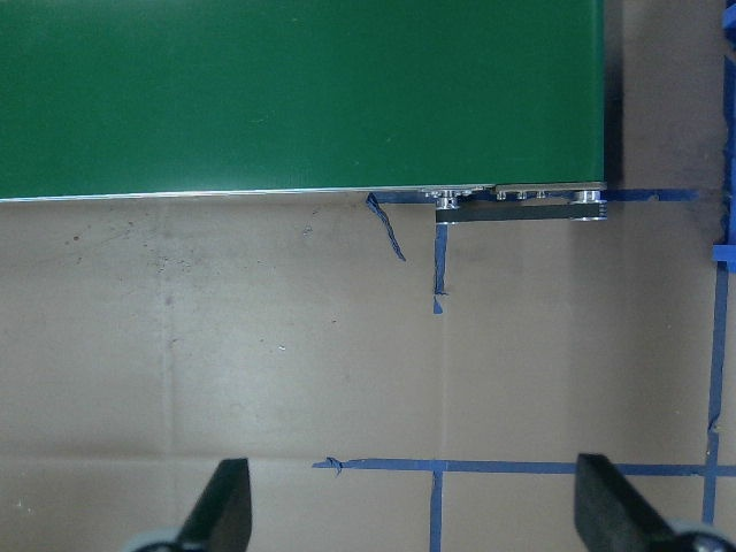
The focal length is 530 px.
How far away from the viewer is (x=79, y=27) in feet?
1.322

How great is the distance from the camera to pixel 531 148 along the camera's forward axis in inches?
15.28

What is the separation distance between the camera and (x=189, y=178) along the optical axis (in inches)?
15.92

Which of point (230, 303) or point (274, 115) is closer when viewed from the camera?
point (274, 115)

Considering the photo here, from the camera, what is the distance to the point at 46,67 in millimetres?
407

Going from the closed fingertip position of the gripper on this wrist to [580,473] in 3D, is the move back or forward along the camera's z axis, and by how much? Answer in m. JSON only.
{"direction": "back", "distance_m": 0.019}

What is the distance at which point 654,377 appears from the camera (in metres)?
0.463

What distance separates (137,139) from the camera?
0.405 m

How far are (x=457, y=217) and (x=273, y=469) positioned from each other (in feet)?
0.927

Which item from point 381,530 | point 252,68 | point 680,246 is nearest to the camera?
point 252,68

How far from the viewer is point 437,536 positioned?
0.485m

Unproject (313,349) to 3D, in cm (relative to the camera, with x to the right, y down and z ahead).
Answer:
(-5.1, 6.6, 48.0)

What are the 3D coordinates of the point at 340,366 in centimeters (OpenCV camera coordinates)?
(-2.6, 8.1, 48.0)

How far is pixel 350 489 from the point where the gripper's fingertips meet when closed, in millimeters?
356

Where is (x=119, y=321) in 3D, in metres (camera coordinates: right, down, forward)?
(-0.230, 0.042, 0.489)

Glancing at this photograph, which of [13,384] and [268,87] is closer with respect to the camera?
[268,87]

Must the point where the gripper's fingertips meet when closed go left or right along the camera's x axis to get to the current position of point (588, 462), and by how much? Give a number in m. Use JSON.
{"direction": "right", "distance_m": 0.045}

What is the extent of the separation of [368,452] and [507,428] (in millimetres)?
126

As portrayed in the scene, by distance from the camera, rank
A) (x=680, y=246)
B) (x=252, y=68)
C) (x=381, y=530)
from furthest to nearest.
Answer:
1. (x=381, y=530)
2. (x=680, y=246)
3. (x=252, y=68)

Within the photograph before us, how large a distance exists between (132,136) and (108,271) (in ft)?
0.467

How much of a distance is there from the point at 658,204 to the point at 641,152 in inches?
1.81

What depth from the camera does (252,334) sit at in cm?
48.3

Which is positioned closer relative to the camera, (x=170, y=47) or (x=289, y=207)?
(x=170, y=47)

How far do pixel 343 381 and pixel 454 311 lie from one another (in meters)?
0.118

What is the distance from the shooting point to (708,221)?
0.450 metres

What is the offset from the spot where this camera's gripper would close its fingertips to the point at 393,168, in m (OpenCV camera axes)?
(0.006, -0.137, 0.235)

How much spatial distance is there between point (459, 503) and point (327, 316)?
8.11 inches
